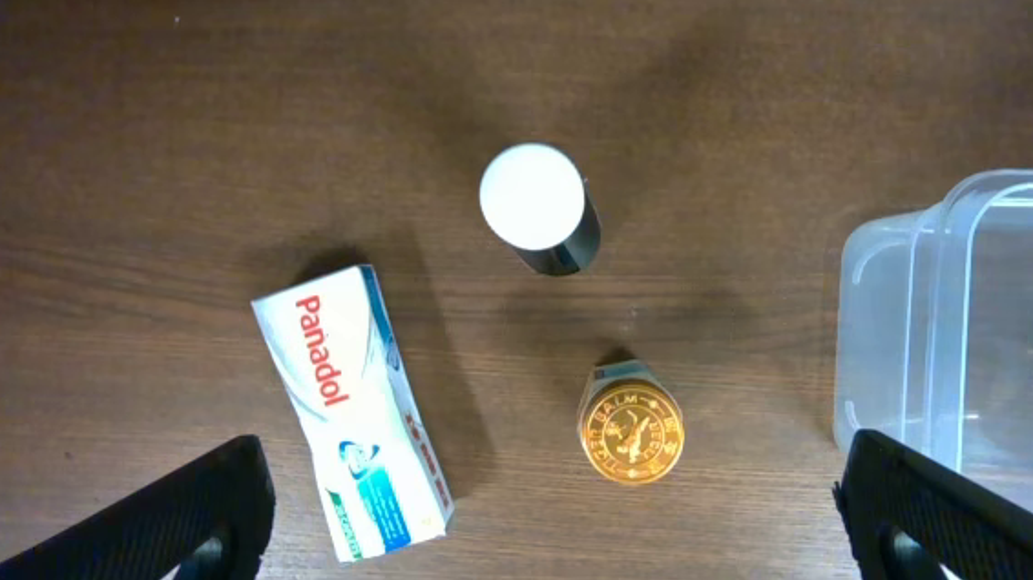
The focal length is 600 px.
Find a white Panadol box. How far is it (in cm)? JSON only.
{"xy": [323, 320], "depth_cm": 25.2}
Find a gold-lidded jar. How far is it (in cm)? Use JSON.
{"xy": [630, 429], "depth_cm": 22.5}
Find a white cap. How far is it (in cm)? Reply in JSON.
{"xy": [533, 185], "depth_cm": 16.9}
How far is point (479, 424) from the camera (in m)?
0.280
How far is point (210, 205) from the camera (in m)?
0.286
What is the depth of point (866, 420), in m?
0.273
